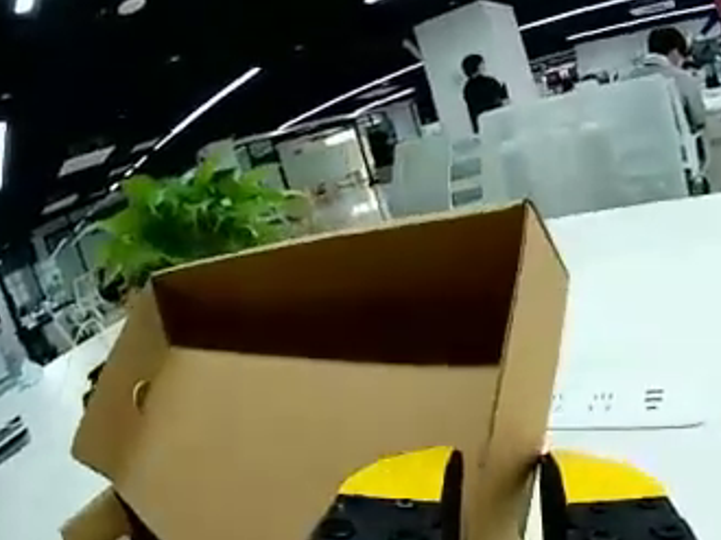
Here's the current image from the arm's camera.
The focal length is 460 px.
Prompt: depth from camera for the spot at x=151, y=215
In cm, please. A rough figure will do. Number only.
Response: 66

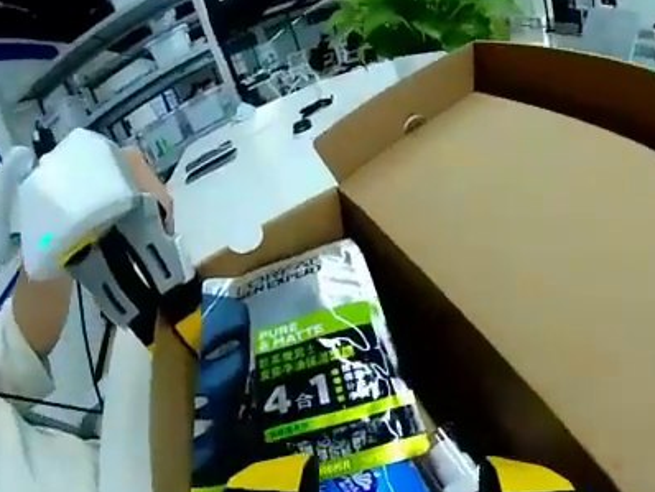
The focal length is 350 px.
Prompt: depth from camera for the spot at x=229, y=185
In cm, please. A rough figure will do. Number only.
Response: 69

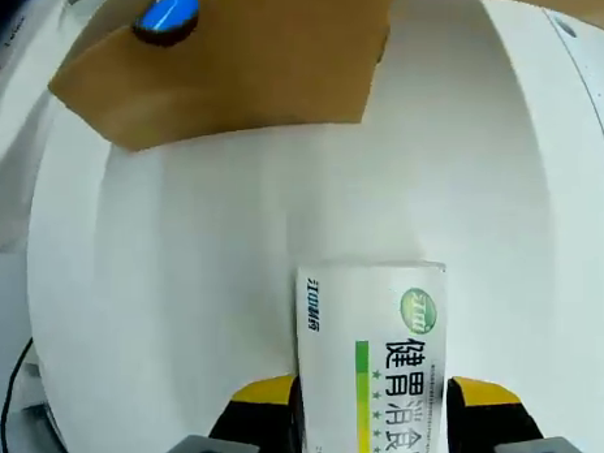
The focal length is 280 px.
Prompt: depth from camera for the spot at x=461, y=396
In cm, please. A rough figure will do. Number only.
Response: 7

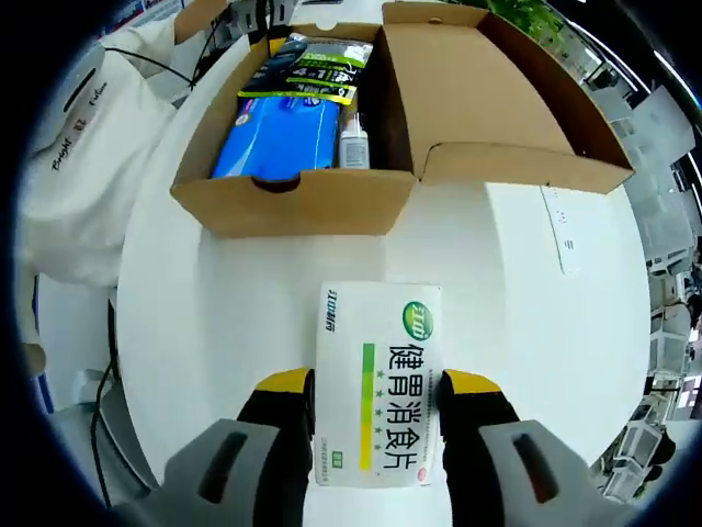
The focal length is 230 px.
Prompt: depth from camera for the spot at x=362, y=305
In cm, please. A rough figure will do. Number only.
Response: 11

